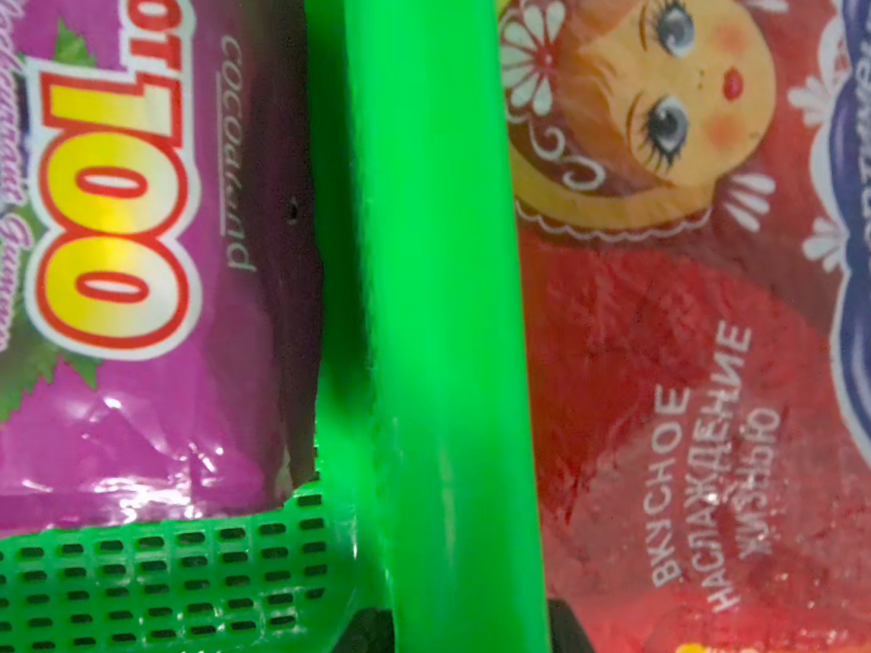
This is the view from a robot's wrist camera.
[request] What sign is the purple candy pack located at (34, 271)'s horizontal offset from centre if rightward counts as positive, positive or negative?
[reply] Negative.
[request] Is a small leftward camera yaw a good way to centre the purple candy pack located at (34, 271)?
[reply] Yes.
